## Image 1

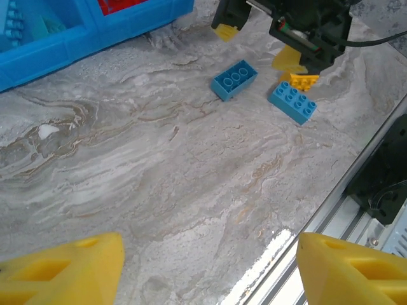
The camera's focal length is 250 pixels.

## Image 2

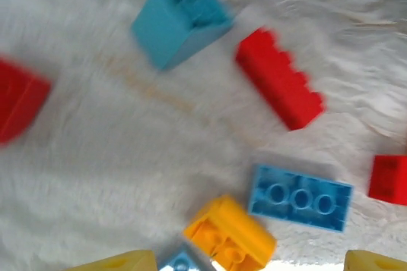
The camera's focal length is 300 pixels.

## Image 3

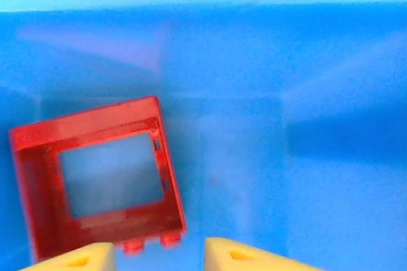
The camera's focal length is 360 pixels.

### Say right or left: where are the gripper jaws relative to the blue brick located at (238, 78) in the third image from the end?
left

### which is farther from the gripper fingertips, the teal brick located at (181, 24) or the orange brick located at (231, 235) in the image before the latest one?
teal brick

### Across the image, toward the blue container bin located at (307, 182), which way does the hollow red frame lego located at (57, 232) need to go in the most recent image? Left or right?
right

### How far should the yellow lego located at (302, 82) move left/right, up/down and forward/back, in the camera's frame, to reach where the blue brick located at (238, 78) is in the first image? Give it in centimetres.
9.9 to the left, 0.2 up, 1.6 back

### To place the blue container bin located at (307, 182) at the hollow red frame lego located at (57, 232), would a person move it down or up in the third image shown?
down

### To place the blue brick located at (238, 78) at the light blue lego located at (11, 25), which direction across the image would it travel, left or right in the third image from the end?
left

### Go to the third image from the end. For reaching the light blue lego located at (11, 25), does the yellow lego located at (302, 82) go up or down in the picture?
up

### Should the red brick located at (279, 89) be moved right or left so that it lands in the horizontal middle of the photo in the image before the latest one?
left

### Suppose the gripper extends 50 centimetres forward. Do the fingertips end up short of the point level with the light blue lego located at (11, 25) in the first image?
no

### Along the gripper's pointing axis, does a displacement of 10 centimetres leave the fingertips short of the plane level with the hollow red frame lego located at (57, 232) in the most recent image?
no

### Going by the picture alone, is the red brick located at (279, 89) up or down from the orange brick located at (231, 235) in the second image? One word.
up

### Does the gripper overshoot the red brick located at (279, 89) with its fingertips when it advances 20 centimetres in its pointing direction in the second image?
yes

